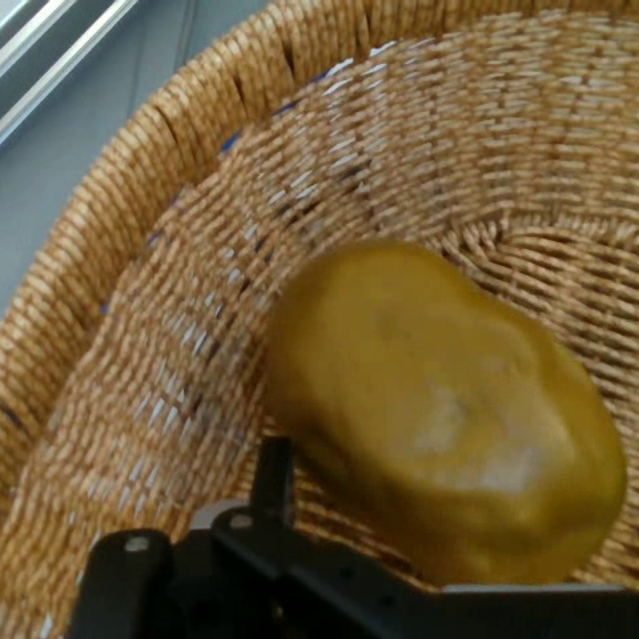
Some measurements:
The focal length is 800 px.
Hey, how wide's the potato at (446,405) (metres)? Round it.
0.06 metres
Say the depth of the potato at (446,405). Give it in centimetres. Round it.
17 centimetres
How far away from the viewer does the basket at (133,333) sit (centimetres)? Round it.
20 centimetres
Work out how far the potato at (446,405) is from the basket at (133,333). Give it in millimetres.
77 millimetres
